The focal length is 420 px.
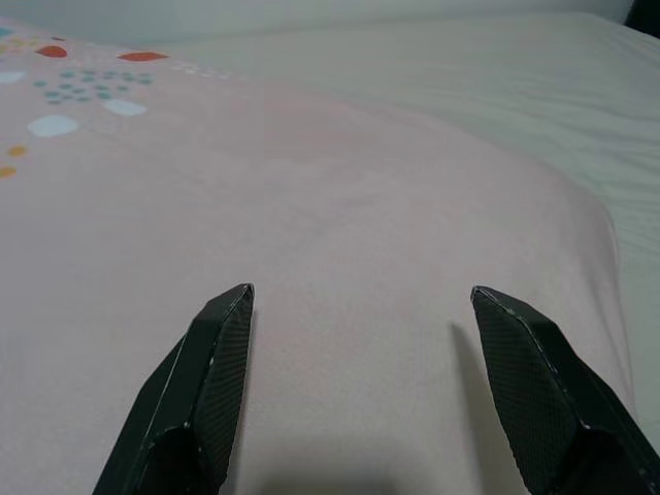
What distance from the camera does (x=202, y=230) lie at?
157 millimetres

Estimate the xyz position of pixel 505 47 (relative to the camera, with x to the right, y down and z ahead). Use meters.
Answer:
(0.340, -0.379, 0.815)

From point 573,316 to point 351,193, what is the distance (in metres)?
0.10

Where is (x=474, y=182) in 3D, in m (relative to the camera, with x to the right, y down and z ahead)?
(0.069, -0.029, 0.203)

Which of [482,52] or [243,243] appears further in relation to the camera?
[482,52]

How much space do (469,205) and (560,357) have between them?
11.9cm

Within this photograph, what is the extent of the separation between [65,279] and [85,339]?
0.085 feet

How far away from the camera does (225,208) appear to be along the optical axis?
16.8cm

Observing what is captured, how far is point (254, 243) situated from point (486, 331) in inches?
3.41

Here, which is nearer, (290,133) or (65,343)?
(65,343)

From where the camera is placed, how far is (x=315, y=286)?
0.14m

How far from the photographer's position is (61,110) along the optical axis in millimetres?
216

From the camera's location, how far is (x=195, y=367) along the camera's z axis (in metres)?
0.07

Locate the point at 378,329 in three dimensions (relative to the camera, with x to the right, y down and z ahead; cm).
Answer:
(1.5, 2.8, 13.3)

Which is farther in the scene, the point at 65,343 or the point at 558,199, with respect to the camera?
the point at 558,199

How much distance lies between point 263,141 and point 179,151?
0.04m

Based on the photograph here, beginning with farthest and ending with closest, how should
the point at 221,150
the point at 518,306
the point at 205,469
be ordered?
the point at 221,150 → the point at 518,306 → the point at 205,469

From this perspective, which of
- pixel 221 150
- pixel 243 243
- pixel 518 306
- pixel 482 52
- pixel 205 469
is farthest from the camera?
pixel 482 52

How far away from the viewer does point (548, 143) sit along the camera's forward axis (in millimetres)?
543

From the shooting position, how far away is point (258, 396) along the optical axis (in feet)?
0.37

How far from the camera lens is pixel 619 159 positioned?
51.9 cm

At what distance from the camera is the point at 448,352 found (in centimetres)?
13.0

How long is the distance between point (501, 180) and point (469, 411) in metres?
0.13
